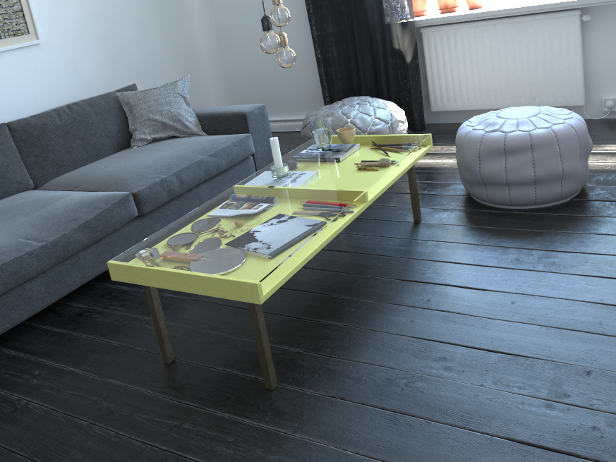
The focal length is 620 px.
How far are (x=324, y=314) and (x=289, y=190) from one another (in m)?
8.85

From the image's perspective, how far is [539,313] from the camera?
6.86 feet

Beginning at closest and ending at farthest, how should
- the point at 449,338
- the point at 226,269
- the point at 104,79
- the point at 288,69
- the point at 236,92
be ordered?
1. the point at 449,338
2. the point at 104,79
3. the point at 288,69
4. the point at 236,92
5. the point at 226,269

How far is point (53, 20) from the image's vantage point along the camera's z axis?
3686 mm

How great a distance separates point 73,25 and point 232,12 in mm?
1414

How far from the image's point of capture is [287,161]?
12.2m

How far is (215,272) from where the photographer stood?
11023mm

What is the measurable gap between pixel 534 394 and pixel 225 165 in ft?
6.83

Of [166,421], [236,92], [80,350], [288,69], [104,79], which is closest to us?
[166,421]

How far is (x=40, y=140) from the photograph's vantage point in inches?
128

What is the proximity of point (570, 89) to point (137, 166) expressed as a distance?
2.66 meters

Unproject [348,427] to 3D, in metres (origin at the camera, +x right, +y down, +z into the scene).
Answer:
(0.11, 0.52, 1.75)

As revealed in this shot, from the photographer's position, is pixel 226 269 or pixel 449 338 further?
pixel 226 269

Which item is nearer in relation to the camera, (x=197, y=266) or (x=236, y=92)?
(x=236, y=92)

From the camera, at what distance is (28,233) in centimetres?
253

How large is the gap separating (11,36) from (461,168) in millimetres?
2647

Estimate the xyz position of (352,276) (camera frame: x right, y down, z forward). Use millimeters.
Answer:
(176, 178, 2527)

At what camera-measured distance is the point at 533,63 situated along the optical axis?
3.88 m

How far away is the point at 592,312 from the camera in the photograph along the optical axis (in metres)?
2.05

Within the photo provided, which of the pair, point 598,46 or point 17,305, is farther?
point 598,46

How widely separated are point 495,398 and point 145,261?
10.2 metres

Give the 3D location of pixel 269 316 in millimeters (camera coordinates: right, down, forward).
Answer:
(-141, 310, 2352)

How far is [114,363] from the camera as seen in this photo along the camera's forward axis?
7.30 feet
